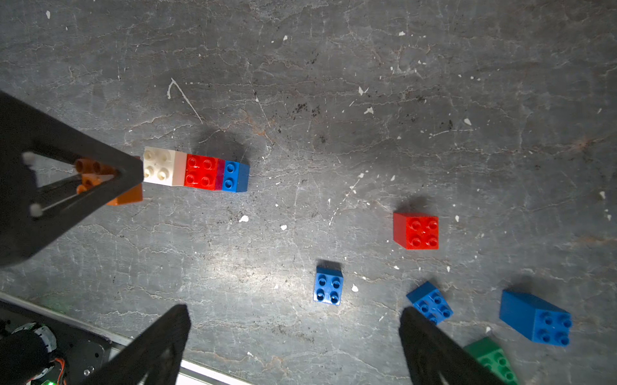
Please tell me the depth of the green long brick @ (494,361) as seen from the camera.
1: 11 cm
2: 51 cm
3: 24 cm
4: 5 cm
3
I need to know which of the point at (174,196) and the red square brick @ (416,231) is farther from the camera.
1: the point at (174,196)
2: the red square brick @ (416,231)
1
Depth of the point at (326,303) from the viewer?
1: 27 cm
2: 18 cm
1
So how far away from us is the point at (183,165) in this picture?
1: 57 cm
2: 13 cm
3: 21 cm
4: 35 cm
3
What's the distance to the point at (277,52) from the camera position?
1: 27 cm
2: 48 cm
1
